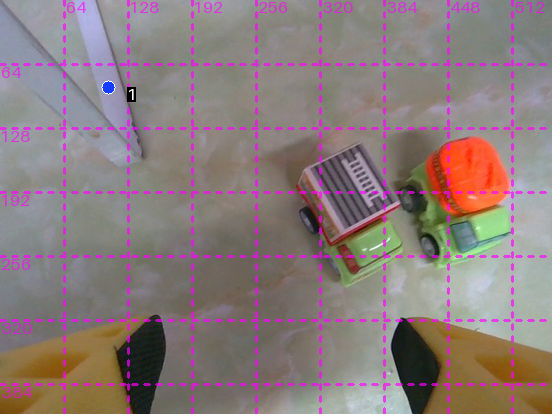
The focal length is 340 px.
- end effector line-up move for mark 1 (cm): 8.8 left, 4.2 up
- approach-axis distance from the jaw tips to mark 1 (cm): 10.8
